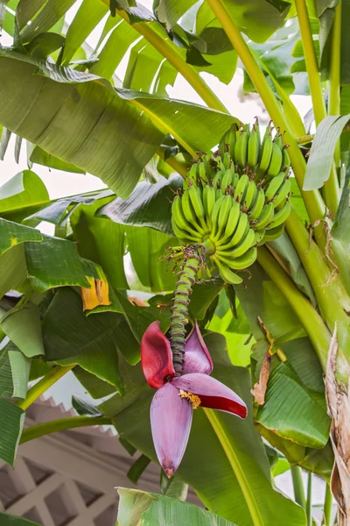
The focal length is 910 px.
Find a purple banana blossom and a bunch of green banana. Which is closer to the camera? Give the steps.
Purple banana blossom: at (181, 392), depth ≈ 190.7 cm
Bunch of green banana: at (234, 200), depth ≈ 226.5 cm
Compare the depths: 190.7 < 226.5
Answer: purple banana blossom
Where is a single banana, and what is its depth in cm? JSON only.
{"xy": [264, 157], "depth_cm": 242.0}
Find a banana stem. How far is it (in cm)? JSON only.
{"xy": [183, 302], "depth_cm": 203.4}
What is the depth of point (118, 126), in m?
2.58
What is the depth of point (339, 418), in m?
2.33
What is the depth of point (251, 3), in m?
2.83
